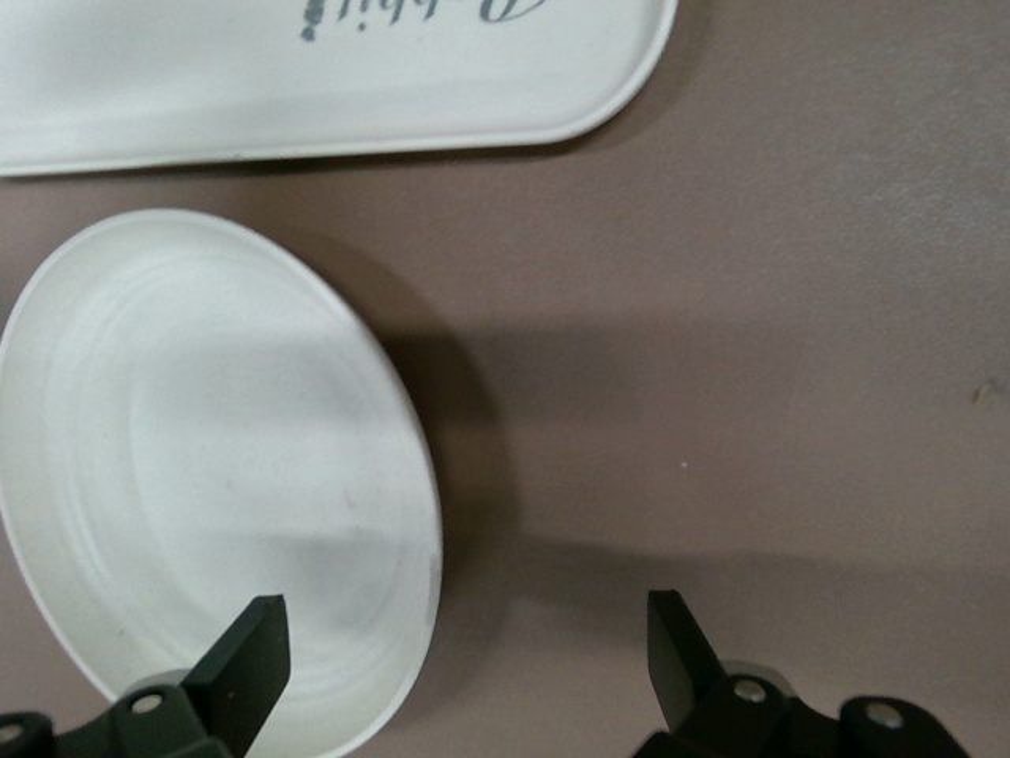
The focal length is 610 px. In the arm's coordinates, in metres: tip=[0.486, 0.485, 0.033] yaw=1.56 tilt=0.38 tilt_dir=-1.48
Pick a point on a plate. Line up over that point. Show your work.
Plate: pixel (212, 441)
Where the gripper would land: (514, 552)
Offset right in the image ≈ -0.109 m
Offset up in the image ≈ 0.031 m
Image right, in the arm's axes = (cos(yaw), sin(yaw)) = (cos(1.56), sin(1.56)) = (0.011, 1.000)
Image up, in the arm's axes = (-sin(yaw), cos(yaw)) = (-1.000, 0.011)
Move = offset right × image right + offset up × image up = -0.109 × (0.011, 1.000) + 0.031 × (-1.000, 0.011) = (-0.032, -0.109) m
New position = tip + move = (0.486, 0.485) + (-0.032, -0.109) = (0.454, 0.376) m
Distance to move = √((-0.032)² + (-0.109)²) = 0.114 m
Lined up to begin with (within 0.02 m)? 0.114 ≥ 0.02, so no
